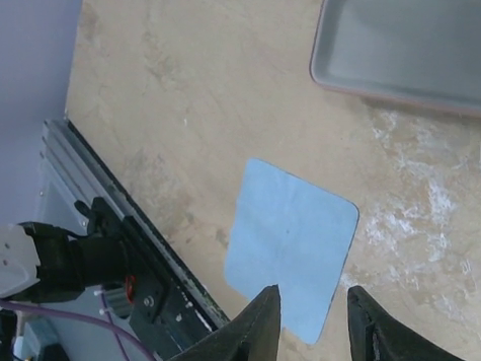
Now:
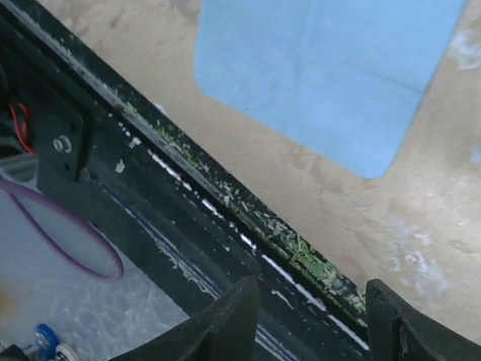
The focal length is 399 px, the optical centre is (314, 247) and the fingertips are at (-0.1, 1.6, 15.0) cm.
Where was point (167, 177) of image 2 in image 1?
[204, 328]
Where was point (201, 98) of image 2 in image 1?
[227, 286]
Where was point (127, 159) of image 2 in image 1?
[183, 314]
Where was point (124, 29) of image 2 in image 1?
[192, 245]
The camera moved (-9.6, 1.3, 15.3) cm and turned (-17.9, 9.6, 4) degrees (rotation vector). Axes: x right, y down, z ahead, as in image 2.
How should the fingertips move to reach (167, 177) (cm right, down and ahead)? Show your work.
In image 1: (204, 328)
Lens distortion: small
Corrected for the turn = (204, 328) rotated by (17.9, -9.6, -4) degrees = (132, 213)
Parallax in y = 213 − 177 = 36 px
Pixels from centre = 213 − 247 = -34 px
Depth = (focal length × move down − pixels from centre × move ahead) ÷ parallax = (399 × 1.3 − (-34) × 15.3) ÷ 36 = (518.7 − (-520.2)) ÷ 36 = 1038.9 ÷ 36 = 28.9 cm
Right of the camera = (x − centre x) × depth ÷ focal length = (167 − 314) × 28.9 ÷ 399 = -10.6 cm
Down from the camera = (y − centre y) × depth ÷ focal length = (177 − 247) × 28.9 ÷ 399 = -5.1 cm
Offset = (right, down, depth) − fingertips = (-10.6, -5.1, 28.9) − (-0.1, 1.6, 15.0) = (-10.5, -6.7, 13.9) cm
Between the fingers? no
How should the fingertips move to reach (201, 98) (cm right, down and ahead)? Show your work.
In image 1: (227, 286)
Lens distortion: small
Corrected for the turn = (227, 286) rotated by (17.9, -9.6, -4) degrees = (150, 167)
Parallax in y = 167 − 98 = 69 px
Pixels from centre = 167 − 247 = -80 px
Depth = (focal length × move down − pixels from centre × move ahead) ÷ parallax = (399 × 1.3 − (-80) × 15.3) ÷ 69 = (518.7 − (-1224)) ÷ 69 = 1742.7 ÷ 69 = 25.3 cm
Right of the camera = (x − centre x) × depth ÷ focal length = (201 − 314) × 25.3 ÷ 399 = -7.2 cm
Down from the camera = (y − centre y) × depth ÷ focal length = (98 − 247) × 25.3 ÷ 399 = -9.4 cm
Offset = (right, down, depth) − fingertips = (-7.2, -9.4, 25.3) − (-0.1, 1.6, 15.0) = (-7.1, -11.0, 10.3) cm
Between the fingers? no
